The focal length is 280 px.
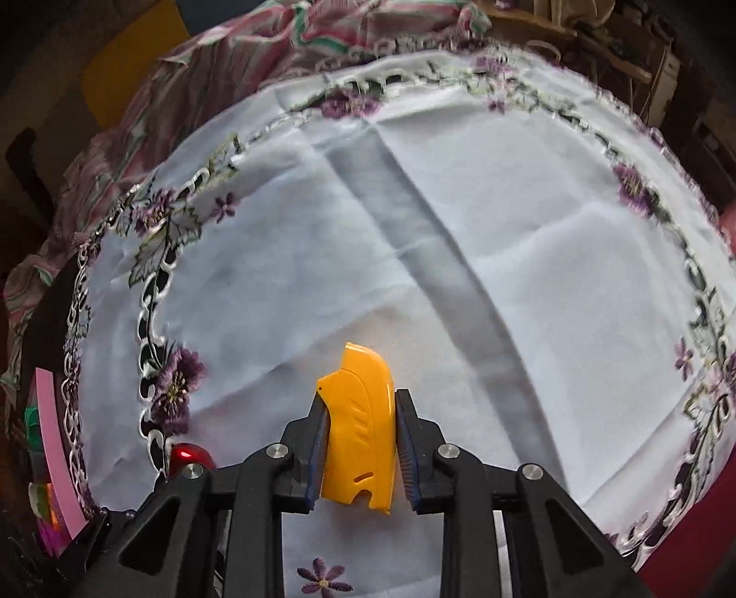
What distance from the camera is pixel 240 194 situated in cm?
19.8

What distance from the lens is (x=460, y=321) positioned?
13.4cm

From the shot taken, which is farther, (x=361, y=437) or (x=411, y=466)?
(x=361, y=437)

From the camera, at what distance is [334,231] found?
0.168 meters

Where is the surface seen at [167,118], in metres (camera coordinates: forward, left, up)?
(0.326, 0.359, 0.375)

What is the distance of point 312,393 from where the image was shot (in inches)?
5.41

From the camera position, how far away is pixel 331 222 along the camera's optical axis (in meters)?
0.170

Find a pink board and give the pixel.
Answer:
(53, 436)

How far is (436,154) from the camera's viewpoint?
6.79 inches

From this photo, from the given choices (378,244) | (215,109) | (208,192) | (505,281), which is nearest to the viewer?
(505,281)

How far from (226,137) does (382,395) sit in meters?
0.307

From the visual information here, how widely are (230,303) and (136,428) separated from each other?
0.408ft

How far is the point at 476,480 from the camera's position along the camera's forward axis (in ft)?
0.206

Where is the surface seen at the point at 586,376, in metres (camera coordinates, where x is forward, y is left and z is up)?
(0.110, -0.116, -0.028)

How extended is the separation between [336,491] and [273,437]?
5.1 cm

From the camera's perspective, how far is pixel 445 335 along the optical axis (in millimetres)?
134

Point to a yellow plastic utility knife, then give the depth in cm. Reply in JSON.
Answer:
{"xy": [361, 427], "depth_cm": 10.2}

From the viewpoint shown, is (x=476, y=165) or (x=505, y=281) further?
(x=476, y=165)
